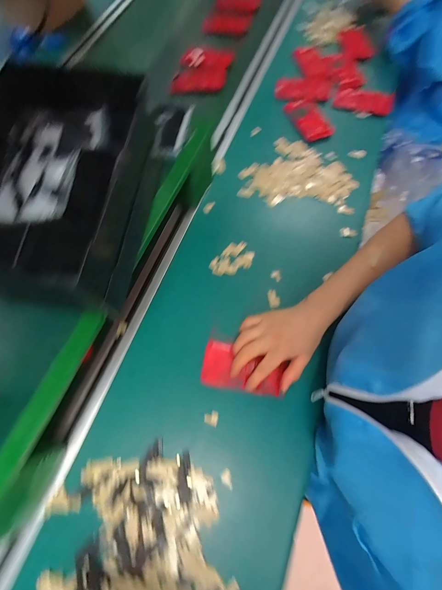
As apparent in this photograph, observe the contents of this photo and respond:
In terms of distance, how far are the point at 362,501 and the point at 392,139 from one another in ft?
2.995

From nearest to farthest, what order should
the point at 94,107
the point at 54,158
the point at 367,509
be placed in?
the point at 367,509 → the point at 54,158 → the point at 94,107

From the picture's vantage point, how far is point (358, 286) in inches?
13.82

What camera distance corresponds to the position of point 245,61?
2.392ft

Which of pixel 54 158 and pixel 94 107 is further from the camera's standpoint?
pixel 94 107

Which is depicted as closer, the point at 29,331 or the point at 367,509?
the point at 367,509

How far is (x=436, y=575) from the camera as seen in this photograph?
0.571 feet

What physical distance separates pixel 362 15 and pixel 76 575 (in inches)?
51.58

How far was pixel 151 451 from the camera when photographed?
349 mm

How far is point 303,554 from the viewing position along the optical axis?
931 mm

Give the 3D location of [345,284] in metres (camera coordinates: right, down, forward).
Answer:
(0.174, -0.014, 0.361)

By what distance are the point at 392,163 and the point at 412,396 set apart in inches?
31.71

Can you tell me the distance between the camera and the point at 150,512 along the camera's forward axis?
0.325 m

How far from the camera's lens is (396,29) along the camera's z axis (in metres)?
0.596

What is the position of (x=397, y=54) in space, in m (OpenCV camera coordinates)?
(0.416, -0.566, 0.612)

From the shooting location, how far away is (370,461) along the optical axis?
231mm

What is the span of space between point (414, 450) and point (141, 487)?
31.4cm

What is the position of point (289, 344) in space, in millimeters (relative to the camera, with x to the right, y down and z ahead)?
(90, 66, 341)

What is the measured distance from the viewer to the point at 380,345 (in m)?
0.255

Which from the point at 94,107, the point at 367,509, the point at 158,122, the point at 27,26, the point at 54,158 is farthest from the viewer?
the point at 27,26

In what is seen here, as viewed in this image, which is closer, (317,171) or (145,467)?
(145,467)

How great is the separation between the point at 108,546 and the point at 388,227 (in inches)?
21.47

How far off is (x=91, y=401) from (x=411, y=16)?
3.437 ft
